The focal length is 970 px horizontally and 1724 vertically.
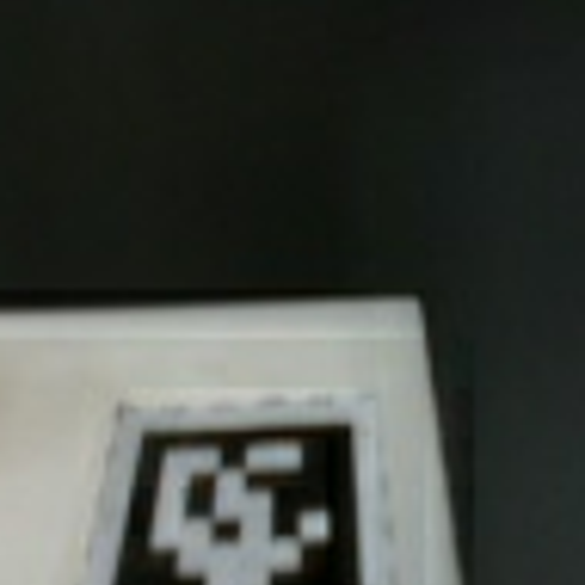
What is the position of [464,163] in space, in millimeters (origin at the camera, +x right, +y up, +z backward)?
(23, 10, -131)

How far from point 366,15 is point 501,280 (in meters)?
0.027

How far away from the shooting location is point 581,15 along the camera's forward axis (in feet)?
0.412

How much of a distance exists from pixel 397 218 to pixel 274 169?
0.057 ft

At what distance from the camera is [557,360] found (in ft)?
0.435

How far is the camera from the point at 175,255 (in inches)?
5.54

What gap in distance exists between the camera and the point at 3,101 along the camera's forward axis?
0.467 ft

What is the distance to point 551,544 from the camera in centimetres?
13.7

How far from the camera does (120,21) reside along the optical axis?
5.40 inches

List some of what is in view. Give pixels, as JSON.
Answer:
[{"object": "tag", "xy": [237, 526]}]

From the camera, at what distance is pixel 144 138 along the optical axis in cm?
13.9

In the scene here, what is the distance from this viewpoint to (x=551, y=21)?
126 millimetres

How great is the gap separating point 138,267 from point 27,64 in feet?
0.072

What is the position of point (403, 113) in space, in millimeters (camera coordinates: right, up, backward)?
(15, 13, -132)

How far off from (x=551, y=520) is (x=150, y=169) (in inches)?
2.50
